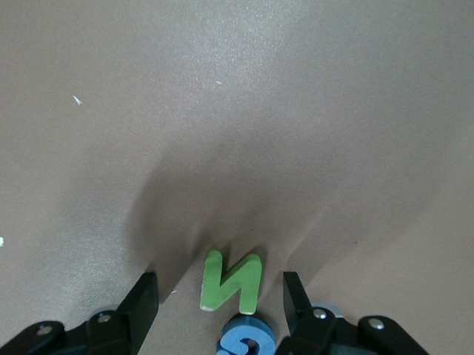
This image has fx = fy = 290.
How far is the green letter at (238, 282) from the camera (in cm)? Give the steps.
Physical size ≈ 2.9 cm
Edges: (203, 279), (259, 285)
Apparent size = √((259 - 203)² + (285 - 279)²) = 56 px
Distance = focal length × physical size / apparent size = 290 × 2.9 / 56 = 15.0 cm
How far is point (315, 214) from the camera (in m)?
0.151
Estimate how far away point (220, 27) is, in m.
0.132
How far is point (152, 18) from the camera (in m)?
0.130
